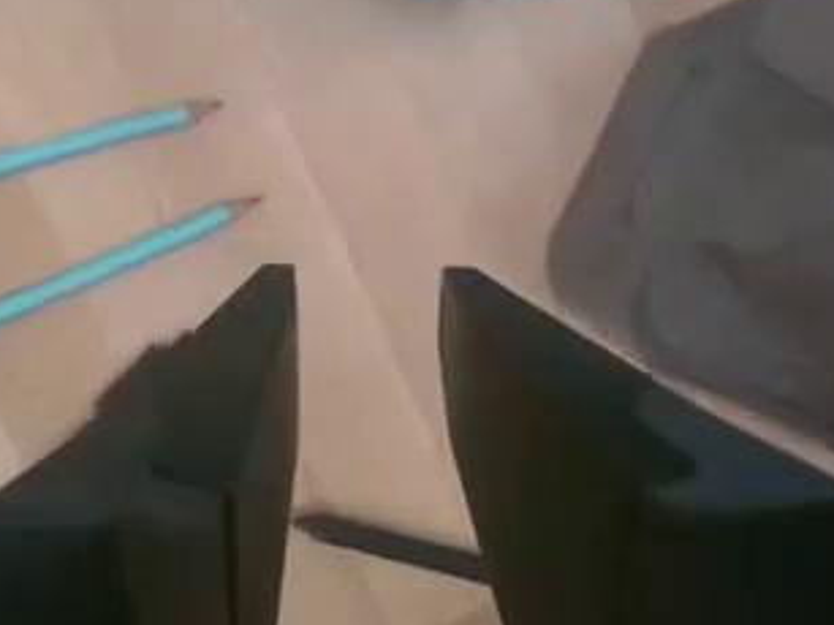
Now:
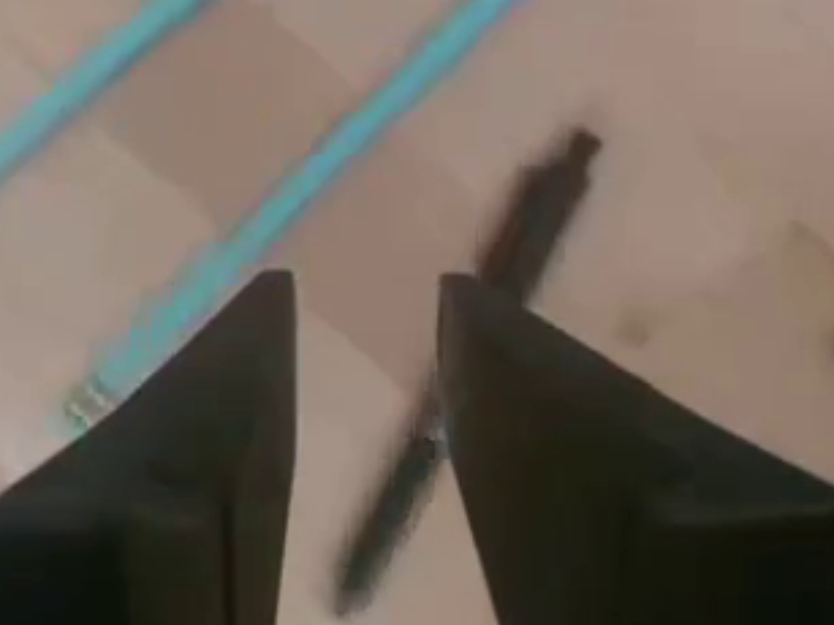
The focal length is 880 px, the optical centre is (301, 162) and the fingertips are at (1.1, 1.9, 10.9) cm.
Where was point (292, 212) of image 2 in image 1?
[6, 318]
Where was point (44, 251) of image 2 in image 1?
out of view
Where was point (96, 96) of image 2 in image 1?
out of view
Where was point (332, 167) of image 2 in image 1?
[42, 299]
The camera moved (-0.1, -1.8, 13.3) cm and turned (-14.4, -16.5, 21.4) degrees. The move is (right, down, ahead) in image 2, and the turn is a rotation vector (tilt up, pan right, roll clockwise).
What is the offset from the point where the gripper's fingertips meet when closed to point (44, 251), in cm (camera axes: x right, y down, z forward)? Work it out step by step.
In image 1: out of view, so can't triangulate
Depth by eye ≈ 22.1 cm
Right of the camera = (x - centre x) * depth / focal length = (44 - 301) * 22.1 / 880 = -6.5 cm
Down from the camera = (y - centre y) * depth / focal length = (251 - 162) * 22.1 / 880 = 2.2 cm
From the fingertips = (right, down, depth) - fingertips = (-6.5, 2.2, 22.1) - (1.1, 1.9, 10.9) = (-7.6, 0.3, 11.2) cm
Between the fingers? no
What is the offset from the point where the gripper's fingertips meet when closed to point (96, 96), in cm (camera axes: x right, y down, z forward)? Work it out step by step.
In image 1: out of view, so can't triangulate
Depth by eye ≈ 20.8 cm
Right of the camera = (x - centre x) * depth / focal length = (96 - 301) * 20.8 / 880 = -4.8 cm
Down from the camera = (y - centre y) * depth / focal length = (96 - 162) * 20.8 / 880 = -1.6 cm
From the fingertips = (right, down, depth) - fingertips = (-4.8, -1.6, 20.8) - (1.1, 1.9, 10.9) = (-5.9, -3.5, 9.9) cm
Between the fingers? no
